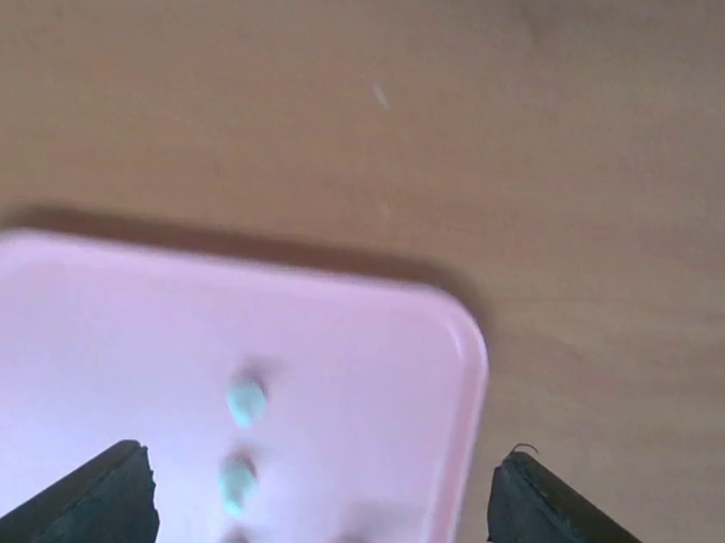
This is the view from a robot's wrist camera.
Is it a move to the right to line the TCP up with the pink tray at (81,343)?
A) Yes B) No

B)

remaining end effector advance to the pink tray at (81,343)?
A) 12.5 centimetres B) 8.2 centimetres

A)

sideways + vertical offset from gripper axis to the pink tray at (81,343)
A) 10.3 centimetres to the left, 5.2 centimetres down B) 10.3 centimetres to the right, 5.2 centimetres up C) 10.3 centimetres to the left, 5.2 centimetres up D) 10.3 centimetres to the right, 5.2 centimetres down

A)

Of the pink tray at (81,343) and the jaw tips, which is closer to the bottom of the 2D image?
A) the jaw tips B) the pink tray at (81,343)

A)

